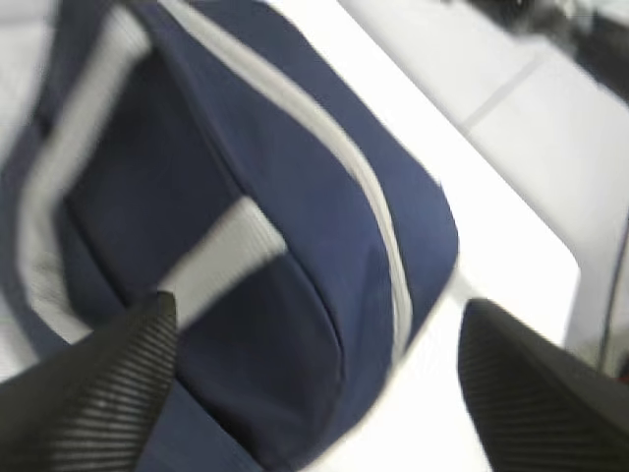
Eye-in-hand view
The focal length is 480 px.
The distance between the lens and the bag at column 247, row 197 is 16.4 cm.
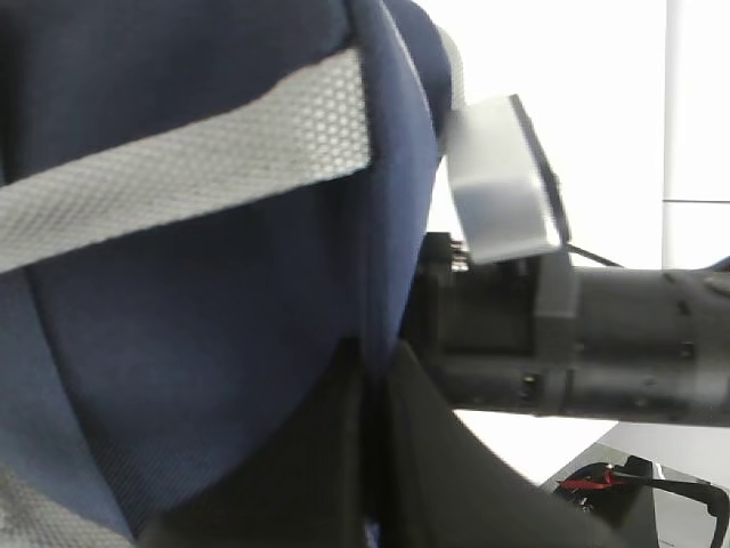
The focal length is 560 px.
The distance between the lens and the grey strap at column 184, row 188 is 9.9 cm.
